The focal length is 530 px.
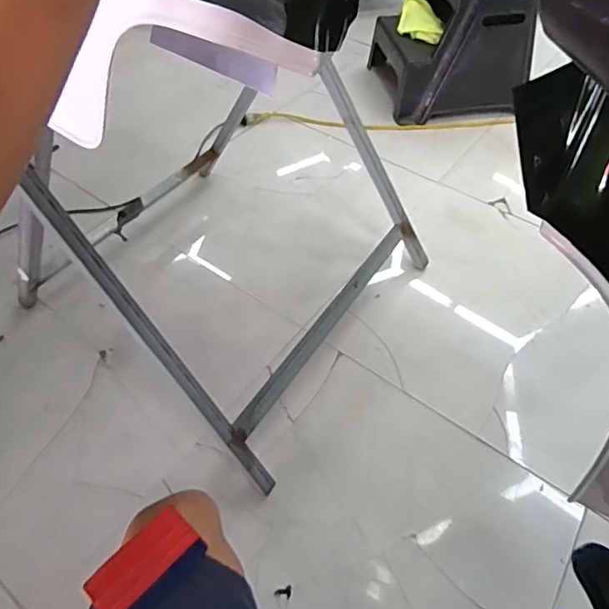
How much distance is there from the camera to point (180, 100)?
4.707 feet

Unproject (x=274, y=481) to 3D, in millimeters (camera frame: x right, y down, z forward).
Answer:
(-42, 284, 953)

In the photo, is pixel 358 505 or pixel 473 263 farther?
pixel 473 263

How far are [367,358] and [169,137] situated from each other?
0.851 m

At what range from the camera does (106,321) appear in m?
1.140

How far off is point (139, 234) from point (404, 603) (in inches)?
36.49

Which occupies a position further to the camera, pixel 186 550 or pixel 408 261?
pixel 408 261

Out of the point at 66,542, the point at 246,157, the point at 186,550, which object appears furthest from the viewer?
the point at 246,157

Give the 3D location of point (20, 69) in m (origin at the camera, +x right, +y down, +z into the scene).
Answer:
(-0.084, -0.071, 0.157)

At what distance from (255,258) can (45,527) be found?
0.572 meters

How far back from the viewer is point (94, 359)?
110.3 centimetres

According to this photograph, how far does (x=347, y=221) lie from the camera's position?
134.3cm

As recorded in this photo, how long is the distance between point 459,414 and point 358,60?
1359 mm

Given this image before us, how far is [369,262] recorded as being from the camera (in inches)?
43.30

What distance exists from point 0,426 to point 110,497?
0.248 meters

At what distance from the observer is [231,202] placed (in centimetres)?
129.8

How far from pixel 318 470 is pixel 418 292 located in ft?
1.299

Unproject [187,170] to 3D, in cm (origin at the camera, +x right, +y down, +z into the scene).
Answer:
(-29.0, -34.2, 132.9)

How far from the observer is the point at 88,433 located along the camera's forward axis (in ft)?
3.370

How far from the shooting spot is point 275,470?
975mm

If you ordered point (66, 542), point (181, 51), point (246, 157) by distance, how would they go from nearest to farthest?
point (181, 51) → point (66, 542) → point (246, 157)

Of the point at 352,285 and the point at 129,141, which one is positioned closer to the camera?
the point at 352,285

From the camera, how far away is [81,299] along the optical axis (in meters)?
1.174
